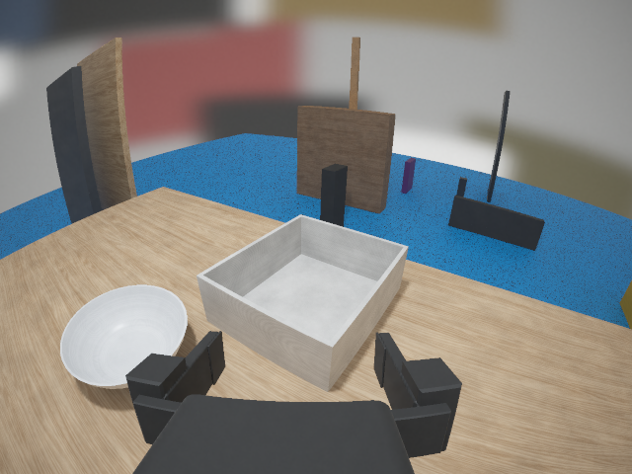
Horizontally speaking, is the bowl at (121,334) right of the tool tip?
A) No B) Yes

A

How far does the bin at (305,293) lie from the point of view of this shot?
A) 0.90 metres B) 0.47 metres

B

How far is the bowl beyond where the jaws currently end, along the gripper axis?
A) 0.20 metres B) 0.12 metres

A

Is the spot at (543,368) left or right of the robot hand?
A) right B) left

A

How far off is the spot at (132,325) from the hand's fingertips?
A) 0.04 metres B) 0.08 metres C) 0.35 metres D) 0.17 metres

C

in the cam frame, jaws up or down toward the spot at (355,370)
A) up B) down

B

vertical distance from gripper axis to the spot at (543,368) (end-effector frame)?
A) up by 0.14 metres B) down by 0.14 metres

B

